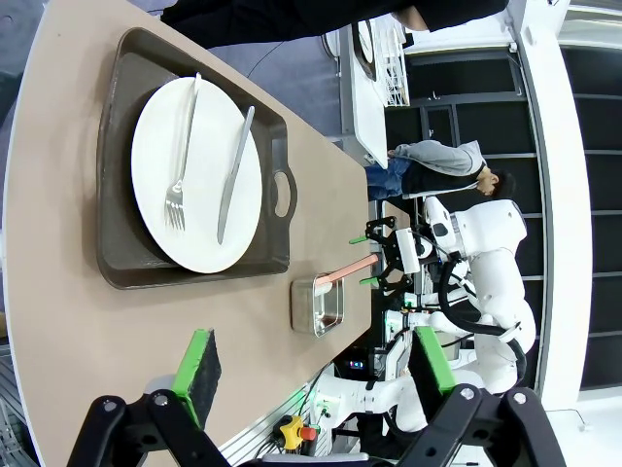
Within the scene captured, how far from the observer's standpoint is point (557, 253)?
332.3cm

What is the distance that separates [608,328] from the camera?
3.031 m

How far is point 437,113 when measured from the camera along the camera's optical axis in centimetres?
423.3

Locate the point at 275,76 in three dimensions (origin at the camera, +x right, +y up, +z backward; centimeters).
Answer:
(-23.2, 108.7, -219.4)

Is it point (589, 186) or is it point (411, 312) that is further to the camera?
point (589, 186)

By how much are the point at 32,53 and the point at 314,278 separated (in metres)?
0.585

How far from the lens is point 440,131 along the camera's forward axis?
4.223 meters

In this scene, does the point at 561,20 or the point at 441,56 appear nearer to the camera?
the point at 561,20

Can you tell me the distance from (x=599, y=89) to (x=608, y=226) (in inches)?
67.78

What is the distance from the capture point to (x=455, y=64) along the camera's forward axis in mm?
4102

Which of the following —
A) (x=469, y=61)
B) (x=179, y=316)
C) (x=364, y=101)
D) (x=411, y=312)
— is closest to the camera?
(x=179, y=316)

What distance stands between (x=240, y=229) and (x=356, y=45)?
46.22 inches

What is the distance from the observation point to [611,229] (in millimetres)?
3057

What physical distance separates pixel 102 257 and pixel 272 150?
38.7 cm

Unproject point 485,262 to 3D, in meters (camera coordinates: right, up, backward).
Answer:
(0.328, -0.044, -0.607)

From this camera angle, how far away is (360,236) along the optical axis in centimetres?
118.4

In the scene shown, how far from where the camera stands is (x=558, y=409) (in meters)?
3.199

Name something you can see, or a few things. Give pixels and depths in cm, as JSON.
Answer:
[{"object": "plate", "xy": [195, 175], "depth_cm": 43.6}]
